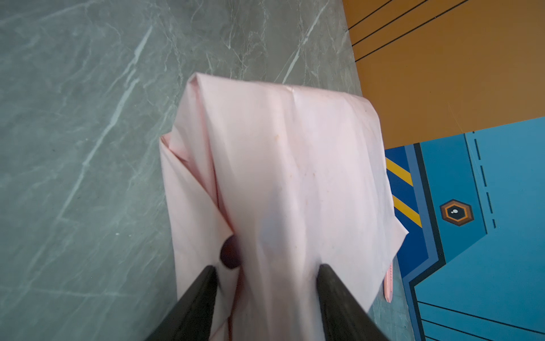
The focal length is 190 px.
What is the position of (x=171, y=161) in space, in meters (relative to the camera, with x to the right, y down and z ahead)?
(-0.060, -0.002, 0.122)

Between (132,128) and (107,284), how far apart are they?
0.082 metres

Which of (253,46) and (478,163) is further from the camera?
(478,163)

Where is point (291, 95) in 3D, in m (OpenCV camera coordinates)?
(0.012, -0.032, 0.094)

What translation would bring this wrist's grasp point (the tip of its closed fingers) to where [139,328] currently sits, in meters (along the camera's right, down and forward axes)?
(-0.069, 0.034, 0.011)

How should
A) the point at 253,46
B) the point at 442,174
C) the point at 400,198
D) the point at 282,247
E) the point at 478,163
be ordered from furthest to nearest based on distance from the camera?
the point at 400,198 > the point at 442,174 > the point at 478,163 > the point at 253,46 > the point at 282,247

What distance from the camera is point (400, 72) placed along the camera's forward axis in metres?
0.395

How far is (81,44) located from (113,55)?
14mm

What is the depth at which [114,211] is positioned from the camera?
10.6cm

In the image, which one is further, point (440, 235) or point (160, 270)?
point (440, 235)

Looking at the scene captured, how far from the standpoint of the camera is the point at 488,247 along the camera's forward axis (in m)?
0.342

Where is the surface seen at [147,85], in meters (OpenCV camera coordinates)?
(-0.079, -0.049, 0.128)

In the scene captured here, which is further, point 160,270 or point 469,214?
point 469,214

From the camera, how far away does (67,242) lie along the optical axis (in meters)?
0.092

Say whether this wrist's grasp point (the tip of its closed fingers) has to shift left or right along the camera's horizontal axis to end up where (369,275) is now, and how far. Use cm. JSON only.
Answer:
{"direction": "right", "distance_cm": 7.3}

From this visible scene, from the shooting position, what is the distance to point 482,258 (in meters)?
0.347

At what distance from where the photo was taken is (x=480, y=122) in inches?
12.92

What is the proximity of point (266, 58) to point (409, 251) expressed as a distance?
18.81 inches

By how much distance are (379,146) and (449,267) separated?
0.389m

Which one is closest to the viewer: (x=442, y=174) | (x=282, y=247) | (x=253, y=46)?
(x=282, y=247)

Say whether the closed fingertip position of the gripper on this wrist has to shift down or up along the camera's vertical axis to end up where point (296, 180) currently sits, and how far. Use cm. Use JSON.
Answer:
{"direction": "up", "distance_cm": 4.4}

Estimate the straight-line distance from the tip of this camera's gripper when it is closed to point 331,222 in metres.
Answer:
0.046

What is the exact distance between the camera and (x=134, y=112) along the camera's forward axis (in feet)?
0.394

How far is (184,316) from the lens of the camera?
0.064 metres

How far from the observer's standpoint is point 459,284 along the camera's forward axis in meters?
0.374

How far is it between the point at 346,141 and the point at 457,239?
419 millimetres

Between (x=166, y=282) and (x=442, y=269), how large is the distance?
51.7 cm
